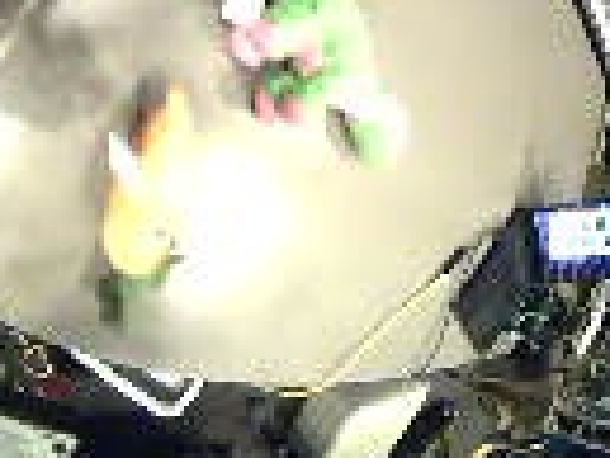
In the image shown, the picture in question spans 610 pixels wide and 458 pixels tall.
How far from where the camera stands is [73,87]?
0.25 metres

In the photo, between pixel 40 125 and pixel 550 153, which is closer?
pixel 40 125

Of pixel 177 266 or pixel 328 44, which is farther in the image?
pixel 177 266

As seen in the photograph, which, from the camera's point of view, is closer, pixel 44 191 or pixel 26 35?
pixel 26 35

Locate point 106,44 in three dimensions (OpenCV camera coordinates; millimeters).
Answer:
(-168, -131, 242)

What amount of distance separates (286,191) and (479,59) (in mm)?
394

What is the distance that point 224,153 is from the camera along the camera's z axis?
13.55 inches

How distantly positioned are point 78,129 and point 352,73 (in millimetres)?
247

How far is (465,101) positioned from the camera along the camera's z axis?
52.5cm

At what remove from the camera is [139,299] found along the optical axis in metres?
0.38

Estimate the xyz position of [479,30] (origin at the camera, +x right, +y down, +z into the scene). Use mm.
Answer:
(299, -287, 487)

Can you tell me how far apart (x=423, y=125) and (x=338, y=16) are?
262 millimetres

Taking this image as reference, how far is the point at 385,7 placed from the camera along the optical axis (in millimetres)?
367

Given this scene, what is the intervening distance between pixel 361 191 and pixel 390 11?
23.1 centimetres

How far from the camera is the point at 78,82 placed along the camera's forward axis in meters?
0.25

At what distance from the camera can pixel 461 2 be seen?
438mm

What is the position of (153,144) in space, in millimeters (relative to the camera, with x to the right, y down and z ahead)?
(-115, -56, 261)

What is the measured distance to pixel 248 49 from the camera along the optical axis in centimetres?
27.9

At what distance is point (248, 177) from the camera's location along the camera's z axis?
1.215 feet

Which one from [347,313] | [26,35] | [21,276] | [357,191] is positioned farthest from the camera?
[347,313]

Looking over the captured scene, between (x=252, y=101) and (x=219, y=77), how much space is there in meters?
0.04

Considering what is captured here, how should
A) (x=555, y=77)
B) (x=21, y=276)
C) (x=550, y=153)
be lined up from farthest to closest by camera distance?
(x=550, y=153) → (x=555, y=77) → (x=21, y=276)

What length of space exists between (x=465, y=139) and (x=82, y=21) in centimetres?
56.1
